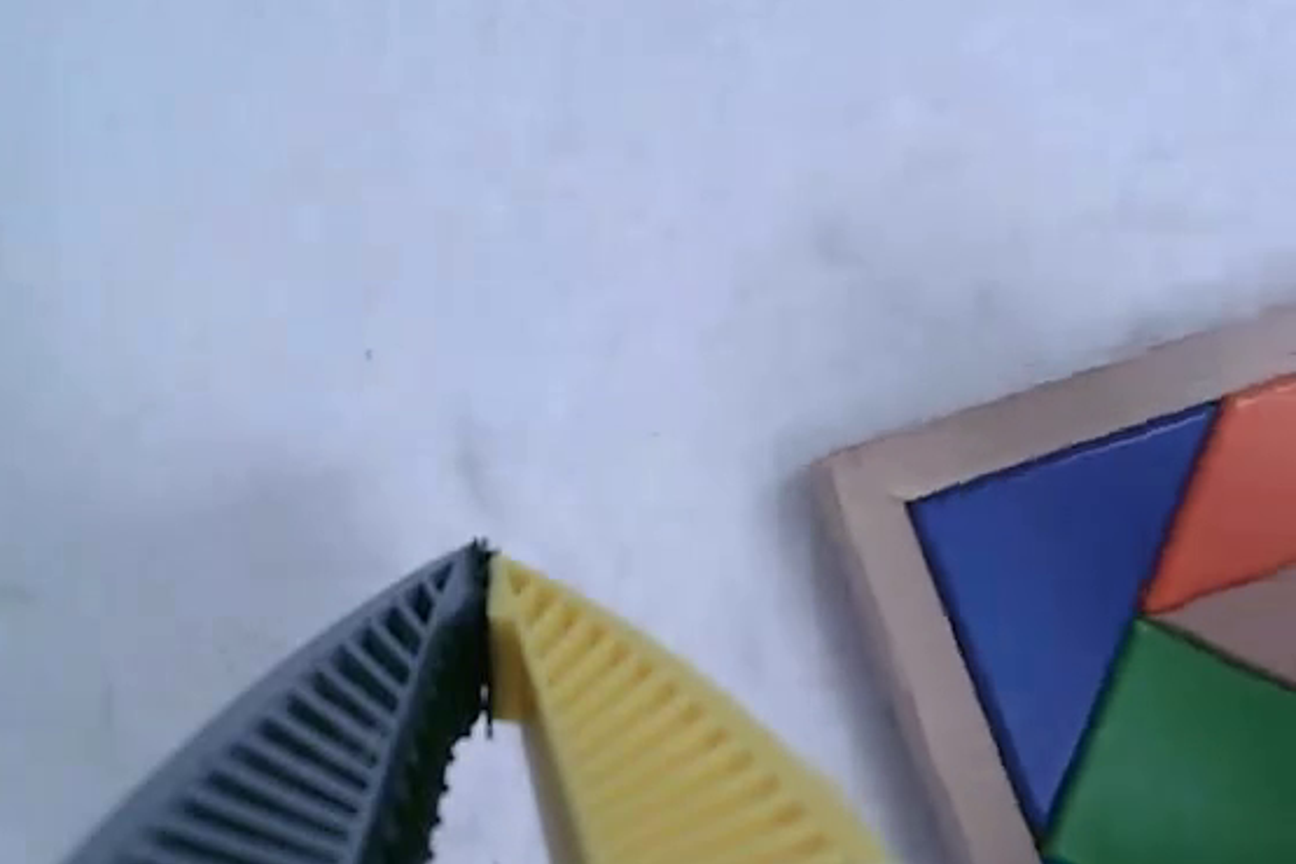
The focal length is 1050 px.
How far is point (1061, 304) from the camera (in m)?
0.168
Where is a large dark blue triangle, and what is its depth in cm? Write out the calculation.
Position in the image: (1044, 549)
Endpoints: (916, 529), (1129, 619)
Size in the image = √((1129 - 916)² + (619 - 529)²) = 231 px
True size ≈ 3.2 cm
Depth = focal length × true size / size in the image = 1050 × 3.2 / 231 = 14.5 cm
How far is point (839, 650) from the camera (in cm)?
15.9
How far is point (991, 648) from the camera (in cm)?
15.1
